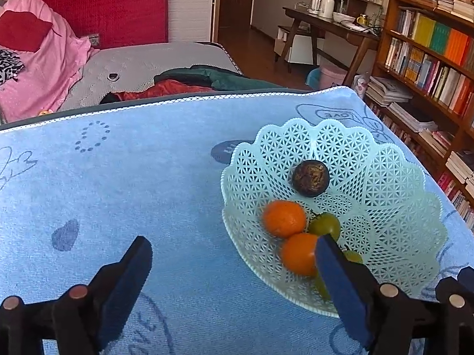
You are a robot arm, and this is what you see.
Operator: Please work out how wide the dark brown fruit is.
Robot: 4.1 centimeters
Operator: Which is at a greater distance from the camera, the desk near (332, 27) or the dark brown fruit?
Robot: The desk
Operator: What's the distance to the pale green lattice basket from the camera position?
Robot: 24.8 centimeters
